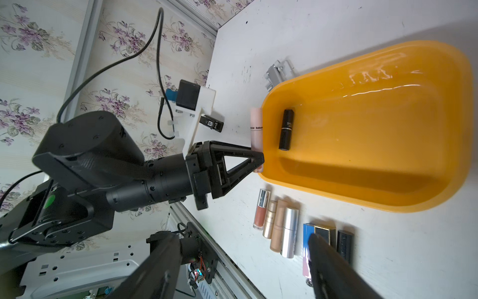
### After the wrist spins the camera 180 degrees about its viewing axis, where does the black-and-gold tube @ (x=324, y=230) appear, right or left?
left

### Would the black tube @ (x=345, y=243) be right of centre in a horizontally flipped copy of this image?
no

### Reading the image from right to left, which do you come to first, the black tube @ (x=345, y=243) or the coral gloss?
the black tube

